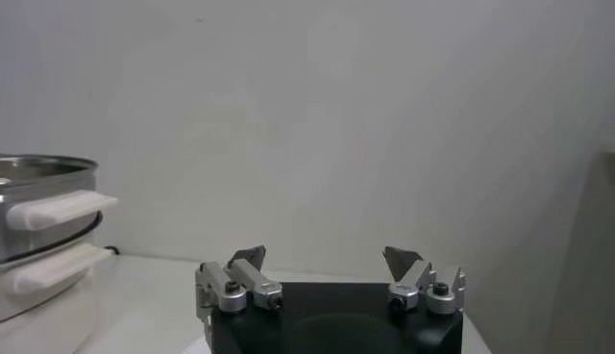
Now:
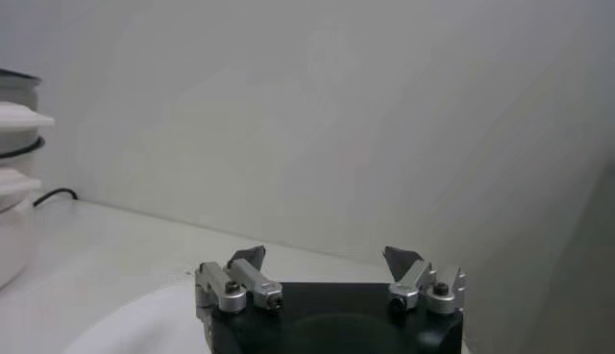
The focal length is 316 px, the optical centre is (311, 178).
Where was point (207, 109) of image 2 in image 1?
[226, 160]
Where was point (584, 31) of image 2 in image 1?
[549, 55]
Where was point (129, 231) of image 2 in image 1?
[170, 279]
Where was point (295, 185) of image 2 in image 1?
[313, 218]
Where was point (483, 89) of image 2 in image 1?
[469, 115]
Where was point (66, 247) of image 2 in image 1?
[121, 301]
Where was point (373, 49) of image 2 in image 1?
[367, 92]
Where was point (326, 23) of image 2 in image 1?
[323, 75]
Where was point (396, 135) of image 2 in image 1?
[397, 163]
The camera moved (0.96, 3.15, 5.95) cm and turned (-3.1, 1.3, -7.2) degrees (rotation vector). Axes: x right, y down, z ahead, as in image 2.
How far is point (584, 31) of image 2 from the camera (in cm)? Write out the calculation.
Same point in image 1: (549, 55)
Lens distortion: small
Corrected for the turn = (549, 55) rotated by (3.1, -1.3, 7.2) degrees = (557, 68)
Disparity in y = 68 − 31 = 37 px
Pixels from centre = 68 − 178 = -110 px
Depth = (focal length × move down − pixels from centre × move ahead) / disparity = (316 × 3.15 − (-110) × 5.95) / 37 = (995.4 − (-654.5)) / 37 = 1649.9 / 37 = 44.6 cm
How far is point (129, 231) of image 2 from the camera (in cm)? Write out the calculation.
Same point in image 1: (170, 279)
Lens distortion: small
Corrected for the turn = (170, 279) rotated by (3.1, -1.3, 7.2) degrees = (153, 243)
Disparity in x = 153 − 129 = 24 px
Pixels from centre = 153 − 311 = -158 px
Depth = (focal length × move right − pixels from centre × move ahead) / disparity = (316 × 0.96 − (-158) × 5.95) / 24 = (303.36 − (-940.1)) / 24 = 1243.46 / 24 = 51.8 cm
